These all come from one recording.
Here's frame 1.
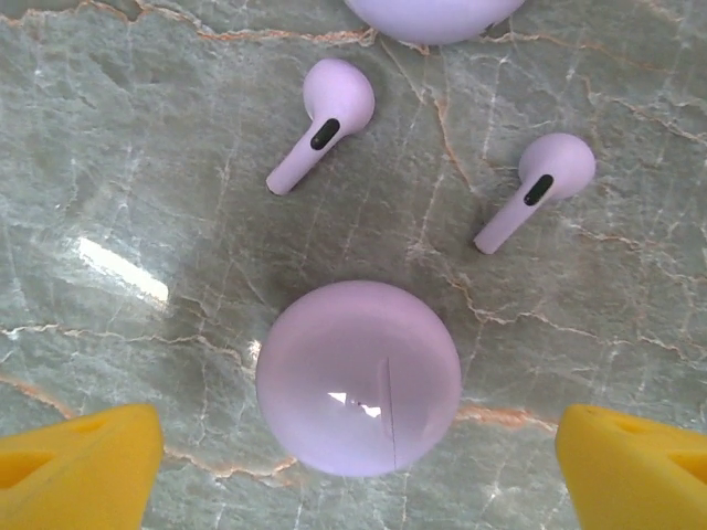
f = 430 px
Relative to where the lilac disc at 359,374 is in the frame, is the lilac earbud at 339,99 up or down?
up

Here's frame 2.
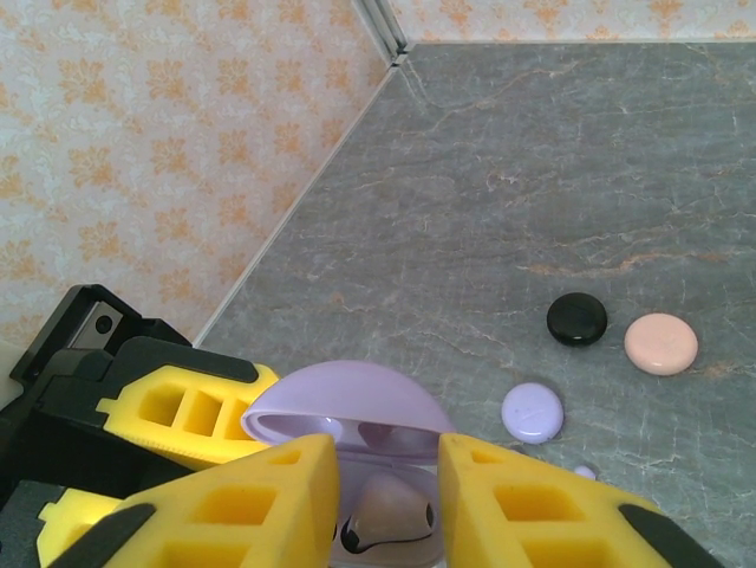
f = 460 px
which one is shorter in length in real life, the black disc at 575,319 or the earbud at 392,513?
earbud

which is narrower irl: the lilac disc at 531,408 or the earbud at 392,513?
earbud

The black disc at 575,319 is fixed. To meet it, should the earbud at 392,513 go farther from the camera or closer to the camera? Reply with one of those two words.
farther

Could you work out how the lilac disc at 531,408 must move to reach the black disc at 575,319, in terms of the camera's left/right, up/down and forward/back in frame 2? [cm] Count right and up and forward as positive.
(+4.3, +7.2, +1.7)

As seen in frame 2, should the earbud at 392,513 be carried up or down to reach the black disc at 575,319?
up

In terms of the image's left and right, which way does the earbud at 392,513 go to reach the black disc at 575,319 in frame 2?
right

